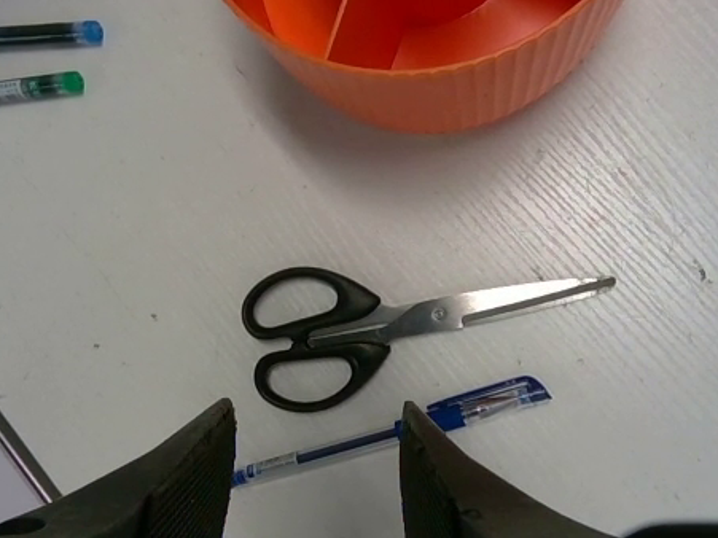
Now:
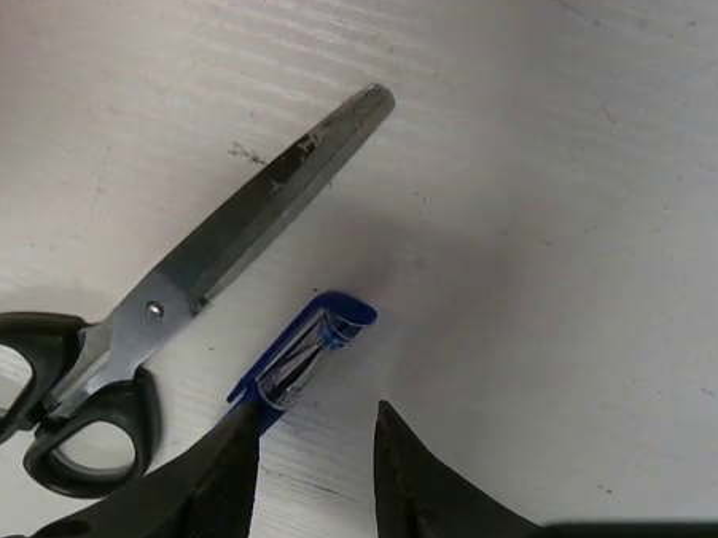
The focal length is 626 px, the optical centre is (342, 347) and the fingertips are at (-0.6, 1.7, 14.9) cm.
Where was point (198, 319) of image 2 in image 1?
[454, 332]
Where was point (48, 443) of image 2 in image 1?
[292, 355]
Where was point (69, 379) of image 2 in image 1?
[350, 325]
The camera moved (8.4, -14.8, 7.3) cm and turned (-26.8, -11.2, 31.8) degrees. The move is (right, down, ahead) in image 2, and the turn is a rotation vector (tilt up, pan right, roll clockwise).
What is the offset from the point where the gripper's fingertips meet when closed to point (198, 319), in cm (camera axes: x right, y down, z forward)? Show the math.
Match in image 1: (454, 332)
Lens distortion: small
Without the rotation = (454, 332) rotated by (26.8, 11.2, -31.8) degrees = (488, -96)
Shift in y = -96 − 319 = -415 px
Pixels from centre = -96 − 347 = -443 px
Depth = (focal length × move down − pixels from centre × move ahead) / shift = (626 × (-14.8) − (-443) × 7.3) / (-415) = (-9264.8 − (-3233.9)) / (-415) = -6030.9 / (-415) = 14.5 cm
Right of the camera = (x − centre x) × depth / focal length = (198 − 342) × 14.5 / 626 = -3.3 cm
Down from the camera = (y − centre y) × depth / focal length = (319 − 347) × 14.5 / 626 = -0.6 cm
Offset = (right, down, depth) − fingertips = (-3.3, -0.6, 14.5) − (-0.6, 1.7, 14.9) = (-2.7, -2.3, -0.4) cm
Would closing now pinch that exact spot? maybe
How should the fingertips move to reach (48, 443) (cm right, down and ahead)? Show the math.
Match in image 1: (292, 355)
Lens distortion: small
Without the rotation = (292, 355) rotated by (26.8, 11.2, -31.8) degrees = (338, 50)
Shift in y = 50 − 443 = -393 px
Pixels from centre = 50 − 347 = -297 px
Depth = (focal length × move down − pixels from centre × move ahead) / shift = (626 × (-14.8) − (-297) × 7.3) / (-393) = (-9264.8 − (-2168.1)) / (-393) = -7096.7 / (-393) = 18.1 cm
Right of the camera = (x − centre x) × depth / focal length = (48 − 342) × 18.1 / 626 = -8.5 cm
Down from the camera = (y − centre y) × depth / focal length = (443 − 347) × 18.1 / 626 = 2.8 cm
Offset = (right, down, depth) − fingertips = (-8.5, 2.8, 18.1) − (-0.6, 1.7, 14.9) = (-7.9, 1.1, 3.2) cm
Would closing now pinch that exact spot? no
